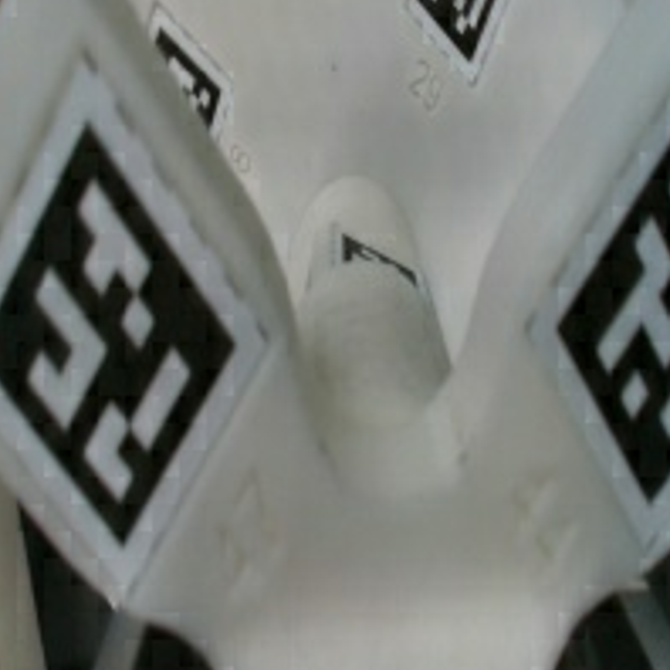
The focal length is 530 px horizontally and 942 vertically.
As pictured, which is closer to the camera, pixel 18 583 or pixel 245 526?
pixel 245 526

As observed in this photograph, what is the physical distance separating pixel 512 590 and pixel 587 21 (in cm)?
12.4

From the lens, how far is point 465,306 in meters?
0.176

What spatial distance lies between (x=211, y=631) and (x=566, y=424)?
4.6 cm

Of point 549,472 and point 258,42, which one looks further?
point 258,42

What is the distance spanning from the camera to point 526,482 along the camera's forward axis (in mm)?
65

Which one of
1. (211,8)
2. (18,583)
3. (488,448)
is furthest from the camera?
(18,583)

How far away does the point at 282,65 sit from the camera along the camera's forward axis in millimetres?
161

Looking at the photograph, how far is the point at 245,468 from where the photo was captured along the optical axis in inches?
2.51

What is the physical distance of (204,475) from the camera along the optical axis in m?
0.063

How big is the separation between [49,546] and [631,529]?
19.5cm

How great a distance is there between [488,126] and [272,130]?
67 mm

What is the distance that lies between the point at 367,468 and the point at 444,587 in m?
0.013

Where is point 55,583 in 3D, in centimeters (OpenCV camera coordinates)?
(-10.3, 5.2, 20.0)

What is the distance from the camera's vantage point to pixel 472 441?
0.211 feet

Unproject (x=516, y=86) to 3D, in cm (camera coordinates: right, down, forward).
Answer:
(5.5, -4.3, 16.2)

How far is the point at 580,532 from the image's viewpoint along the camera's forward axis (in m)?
0.067

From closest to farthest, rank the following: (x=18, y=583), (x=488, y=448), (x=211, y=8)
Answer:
1. (x=488, y=448)
2. (x=211, y=8)
3. (x=18, y=583)

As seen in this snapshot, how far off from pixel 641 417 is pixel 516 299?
17mm

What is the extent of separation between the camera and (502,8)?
157 mm

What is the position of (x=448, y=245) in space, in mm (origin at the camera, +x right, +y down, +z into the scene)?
(37, -16, 172)

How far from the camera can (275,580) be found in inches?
2.69

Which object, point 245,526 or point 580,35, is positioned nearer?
point 245,526
